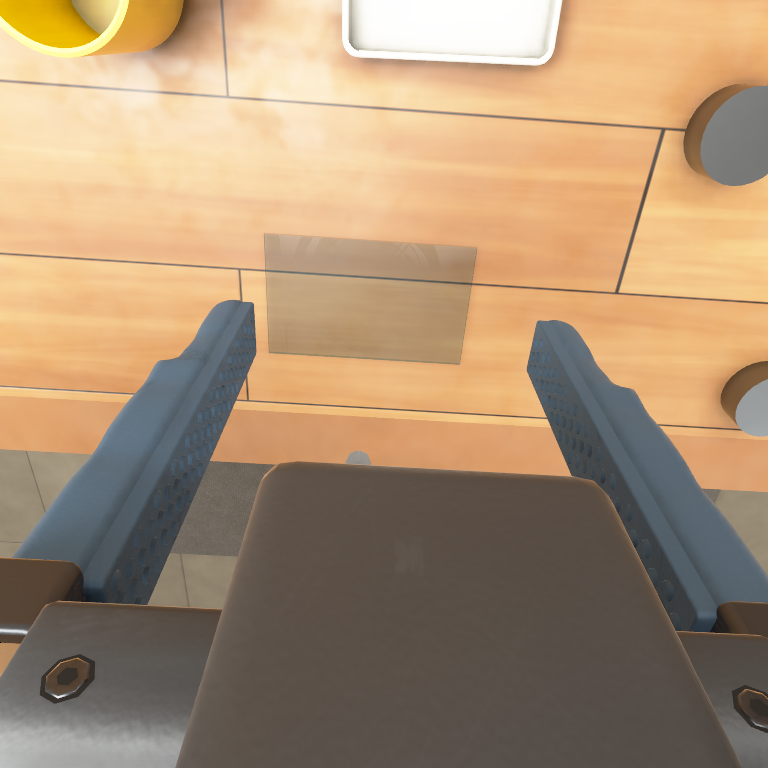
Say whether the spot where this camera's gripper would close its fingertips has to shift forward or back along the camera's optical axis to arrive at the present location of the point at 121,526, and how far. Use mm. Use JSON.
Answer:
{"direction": "back", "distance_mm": 82}

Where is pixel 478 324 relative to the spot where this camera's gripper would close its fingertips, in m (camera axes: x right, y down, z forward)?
(0.074, -0.034, 0.295)

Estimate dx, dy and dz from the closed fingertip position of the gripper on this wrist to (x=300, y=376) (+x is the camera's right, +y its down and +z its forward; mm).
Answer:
(-75, 8, 321)

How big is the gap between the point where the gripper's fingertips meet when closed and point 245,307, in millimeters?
43

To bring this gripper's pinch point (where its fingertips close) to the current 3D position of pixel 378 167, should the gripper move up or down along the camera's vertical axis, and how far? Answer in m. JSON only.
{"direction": "up", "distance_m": 0.139}

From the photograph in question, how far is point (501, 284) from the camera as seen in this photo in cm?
44.6

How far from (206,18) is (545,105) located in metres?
0.23

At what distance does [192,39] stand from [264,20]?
0.05 meters

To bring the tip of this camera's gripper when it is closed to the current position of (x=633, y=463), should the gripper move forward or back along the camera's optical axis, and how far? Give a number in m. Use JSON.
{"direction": "back", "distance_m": 0.061}

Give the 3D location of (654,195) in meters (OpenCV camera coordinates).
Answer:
(0.195, -0.136, 0.411)

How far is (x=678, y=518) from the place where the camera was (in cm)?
9.4

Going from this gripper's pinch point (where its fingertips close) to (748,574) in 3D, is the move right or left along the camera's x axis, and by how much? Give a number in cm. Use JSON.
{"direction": "right", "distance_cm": 5.1}

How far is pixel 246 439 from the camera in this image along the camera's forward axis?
0.52 metres

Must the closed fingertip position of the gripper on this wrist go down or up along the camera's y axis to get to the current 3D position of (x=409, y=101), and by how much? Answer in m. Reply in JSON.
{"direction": "up", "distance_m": 0.175}

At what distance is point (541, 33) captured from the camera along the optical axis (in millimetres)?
357

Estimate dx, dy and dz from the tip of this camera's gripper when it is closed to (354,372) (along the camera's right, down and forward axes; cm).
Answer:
(-2.8, 0.4, 31.9)

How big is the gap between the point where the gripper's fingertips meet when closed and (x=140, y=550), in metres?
0.10

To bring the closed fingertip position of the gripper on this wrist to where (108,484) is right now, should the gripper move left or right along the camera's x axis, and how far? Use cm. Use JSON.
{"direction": "left", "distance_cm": 4.7}

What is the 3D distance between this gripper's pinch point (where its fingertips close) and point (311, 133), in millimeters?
279
